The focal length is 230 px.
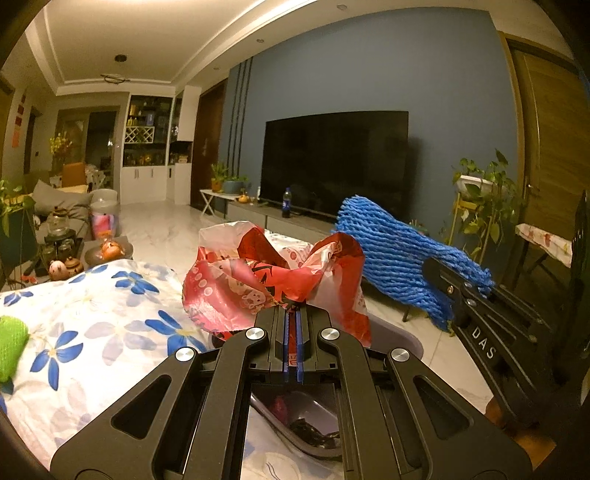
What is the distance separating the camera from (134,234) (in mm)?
2157

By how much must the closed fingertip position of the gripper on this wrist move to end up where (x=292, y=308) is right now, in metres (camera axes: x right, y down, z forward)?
(0.000, 0.002, -0.022)

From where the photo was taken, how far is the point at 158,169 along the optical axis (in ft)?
13.256

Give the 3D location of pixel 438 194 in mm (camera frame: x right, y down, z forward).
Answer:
(978, -274, 1269)

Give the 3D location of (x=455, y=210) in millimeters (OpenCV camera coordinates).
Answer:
(904, -140, 1006)

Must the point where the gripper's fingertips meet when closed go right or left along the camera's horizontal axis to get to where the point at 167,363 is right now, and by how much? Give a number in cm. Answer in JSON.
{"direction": "left", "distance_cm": 4.4}

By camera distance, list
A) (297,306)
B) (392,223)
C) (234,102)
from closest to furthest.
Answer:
(297,306) → (392,223) → (234,102)

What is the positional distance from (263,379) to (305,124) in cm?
195.6

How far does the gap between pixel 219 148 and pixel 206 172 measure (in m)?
0.631

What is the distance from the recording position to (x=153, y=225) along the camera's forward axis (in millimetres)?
2577

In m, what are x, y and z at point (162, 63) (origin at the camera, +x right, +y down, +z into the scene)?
(-2.228, -2.929, 2.479)

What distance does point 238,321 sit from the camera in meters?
0.116

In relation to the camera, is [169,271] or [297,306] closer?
[297,306]

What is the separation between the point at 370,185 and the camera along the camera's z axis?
1460 millimetres

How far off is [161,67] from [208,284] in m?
4.545

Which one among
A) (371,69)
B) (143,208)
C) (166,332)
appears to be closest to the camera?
(166,332)

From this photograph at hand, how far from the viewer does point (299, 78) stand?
1909 millimetres

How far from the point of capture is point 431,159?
1258mm

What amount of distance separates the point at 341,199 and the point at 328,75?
1.204 meters

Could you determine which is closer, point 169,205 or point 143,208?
point 143,208

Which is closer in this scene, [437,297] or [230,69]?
[437,297]

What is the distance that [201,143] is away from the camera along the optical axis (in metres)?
3.674

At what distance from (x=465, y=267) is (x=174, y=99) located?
5.394 meters

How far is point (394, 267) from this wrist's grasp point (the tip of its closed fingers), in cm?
9.9

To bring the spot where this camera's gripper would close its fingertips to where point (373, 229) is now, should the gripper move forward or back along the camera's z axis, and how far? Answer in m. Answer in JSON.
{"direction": "forward", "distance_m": 0.064}

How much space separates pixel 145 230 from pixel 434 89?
3.234 meters

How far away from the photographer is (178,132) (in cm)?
363.4
